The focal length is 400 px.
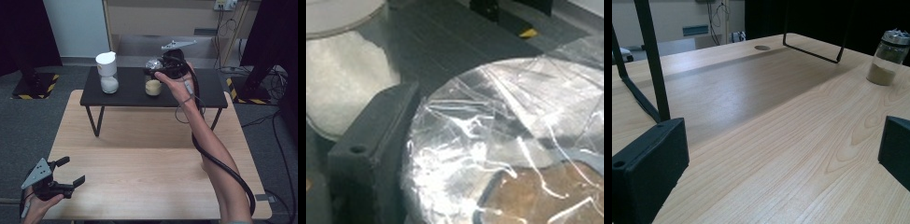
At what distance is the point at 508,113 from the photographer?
8.7 cm

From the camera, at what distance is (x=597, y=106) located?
85 millimetres

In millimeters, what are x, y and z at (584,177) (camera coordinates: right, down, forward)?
(25, 13, 75)

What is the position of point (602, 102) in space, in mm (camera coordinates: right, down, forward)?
(33, -2, 85)

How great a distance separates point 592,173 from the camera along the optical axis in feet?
0.247

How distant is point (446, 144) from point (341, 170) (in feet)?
0.070

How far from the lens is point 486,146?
0.271 ft

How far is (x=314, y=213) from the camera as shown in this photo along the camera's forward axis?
65 millimetres

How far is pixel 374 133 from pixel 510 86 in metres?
0.033

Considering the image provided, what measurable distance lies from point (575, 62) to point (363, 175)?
0.058 m

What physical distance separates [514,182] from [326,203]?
0.033m

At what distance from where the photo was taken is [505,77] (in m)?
0.095

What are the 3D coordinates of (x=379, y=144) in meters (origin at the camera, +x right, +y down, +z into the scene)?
(-0.014, 0.006, 0.079)

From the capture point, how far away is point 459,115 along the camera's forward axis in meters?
0.090

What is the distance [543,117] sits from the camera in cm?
8.5

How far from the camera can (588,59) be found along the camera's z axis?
100 millimetres
